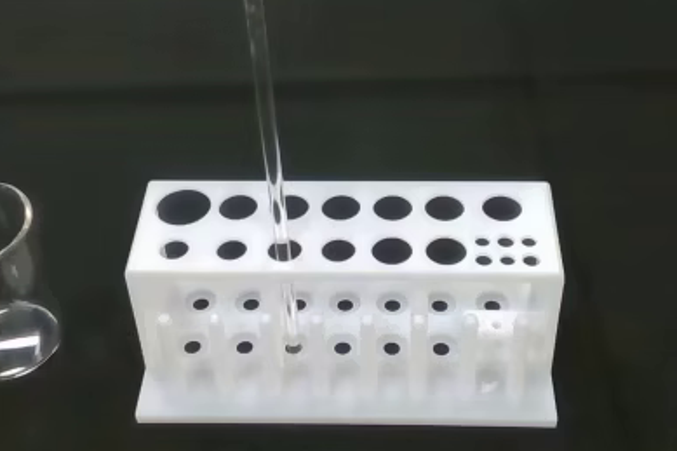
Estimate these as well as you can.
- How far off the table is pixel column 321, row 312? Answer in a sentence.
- Relative to the table, the height of pixel column 321, row 312 is 5.1 cm.
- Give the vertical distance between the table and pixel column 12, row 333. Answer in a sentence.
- Measured up from the table, pixel column 12, row 333 is at 3.1 cm.
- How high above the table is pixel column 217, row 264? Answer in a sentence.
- Measured up from the table, pixel column 217, row 264 is at 8.8 cm.
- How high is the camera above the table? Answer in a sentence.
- The lens's height over the table is 49.6 cm.
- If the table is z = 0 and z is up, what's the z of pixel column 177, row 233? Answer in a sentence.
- Pixel column 177, row 233 is 8.7 cm above the table.
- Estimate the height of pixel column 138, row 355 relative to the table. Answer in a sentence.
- Relative to the table, the height of pixel column 138, row 355 is 0.0 cm.
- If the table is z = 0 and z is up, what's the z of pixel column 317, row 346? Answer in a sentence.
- Measured up from the table, pixel column 317, row 346 is at 3.6 cm.
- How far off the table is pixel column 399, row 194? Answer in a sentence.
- Relative to the table, the height of pixel column 399, row 194 is 8.8 cm.
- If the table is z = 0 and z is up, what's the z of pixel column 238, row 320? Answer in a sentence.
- Relative to the table, the height of pixel column 238, row 320 is 4.9 cm.
